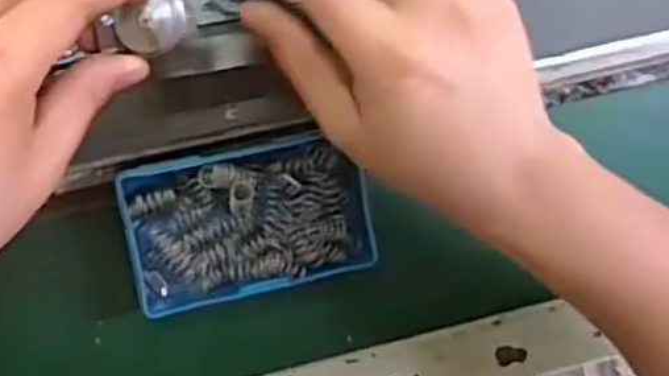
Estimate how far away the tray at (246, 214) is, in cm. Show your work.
Endpoints: (128, 247), (367, 196)
Actual span ≈ 11.5 cm
Span in the image = √((367 - 128)² + (247 - 196)²) = 244 px
Focal length ≈ 830 px
Depth = focal length × actual span / span in the image = 830 × 11.5 / 244 = 39.1 cm
